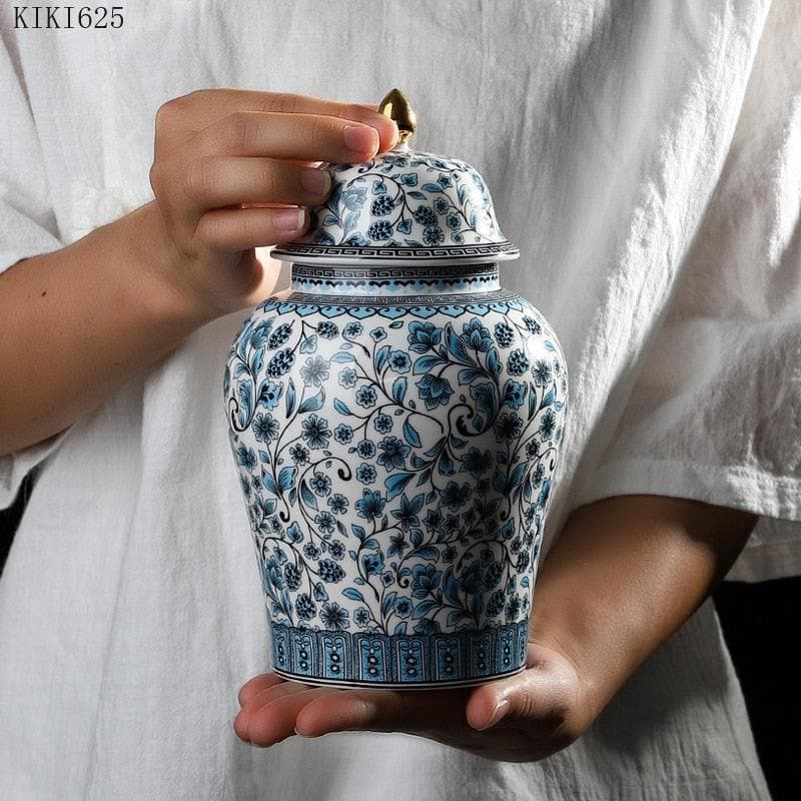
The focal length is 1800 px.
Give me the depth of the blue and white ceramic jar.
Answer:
~0.614 m
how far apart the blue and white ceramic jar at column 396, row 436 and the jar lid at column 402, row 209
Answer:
~0.080 m
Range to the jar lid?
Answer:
~0.628 m
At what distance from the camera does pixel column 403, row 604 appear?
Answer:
~0.637 m
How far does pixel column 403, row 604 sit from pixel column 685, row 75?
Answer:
~0.270 m
